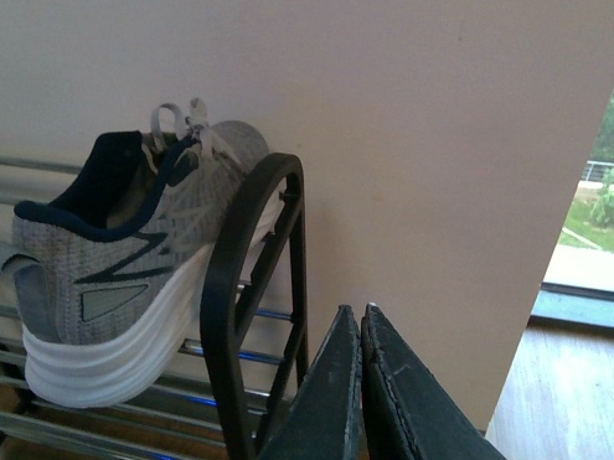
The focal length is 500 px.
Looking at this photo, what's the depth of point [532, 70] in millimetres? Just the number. 380
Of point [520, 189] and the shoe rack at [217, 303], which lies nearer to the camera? shoe rack at [217, 303]
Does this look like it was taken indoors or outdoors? It looks like it was taken indoors, beside a plain wall and a window.
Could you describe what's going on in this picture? A grey shoe with a thick white sole and dark blue lining rests on a rack with metal bars and a dark curved end frame. Behind it is a plain pale wall, and some greenery shows through a window at the right. The dark pointed tips of a gripper reach in from the bottom.
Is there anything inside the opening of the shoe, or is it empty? It looks empty
